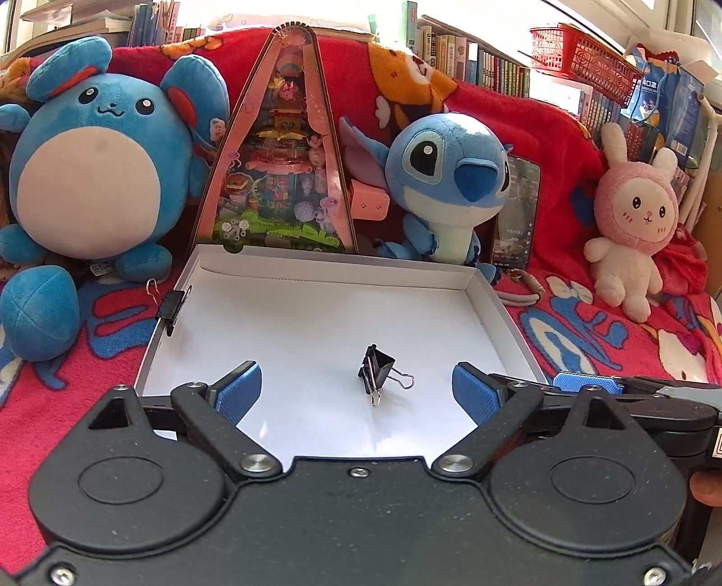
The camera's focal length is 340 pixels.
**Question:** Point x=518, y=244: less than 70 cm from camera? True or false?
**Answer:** True.

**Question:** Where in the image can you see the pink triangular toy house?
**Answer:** x=282, y=171

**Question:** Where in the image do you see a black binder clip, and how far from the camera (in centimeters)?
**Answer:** x=378, y=368, 23.4 cm

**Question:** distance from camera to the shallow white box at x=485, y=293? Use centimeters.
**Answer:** 34.4 cm.

